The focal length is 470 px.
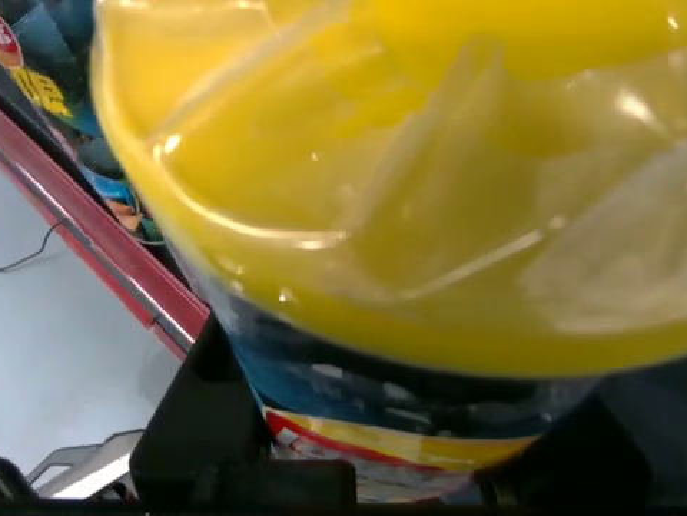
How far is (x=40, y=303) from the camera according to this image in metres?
1.290

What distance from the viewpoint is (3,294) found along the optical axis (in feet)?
4.292

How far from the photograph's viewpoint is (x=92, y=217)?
1.125ft

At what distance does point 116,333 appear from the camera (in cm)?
123.6

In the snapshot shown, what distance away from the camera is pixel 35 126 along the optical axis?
37.5 centimetres

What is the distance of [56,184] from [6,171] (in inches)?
53.41

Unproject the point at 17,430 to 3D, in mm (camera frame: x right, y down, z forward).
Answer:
(-831, 440, 1160)

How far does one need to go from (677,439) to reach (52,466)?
1.059 m

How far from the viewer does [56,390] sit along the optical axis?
1195mm

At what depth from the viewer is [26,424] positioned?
45.92 inches

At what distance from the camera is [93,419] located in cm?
116.3

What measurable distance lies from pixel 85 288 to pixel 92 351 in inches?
7.26

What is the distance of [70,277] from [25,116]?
42.37 inches

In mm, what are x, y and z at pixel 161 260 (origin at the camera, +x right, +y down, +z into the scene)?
(-122, 2, 308)

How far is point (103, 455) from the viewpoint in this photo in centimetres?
91.1

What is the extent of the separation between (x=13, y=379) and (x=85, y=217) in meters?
1.155

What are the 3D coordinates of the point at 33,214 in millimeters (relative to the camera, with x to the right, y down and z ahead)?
(-941, -132, 1384)

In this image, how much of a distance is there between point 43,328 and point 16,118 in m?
1.086
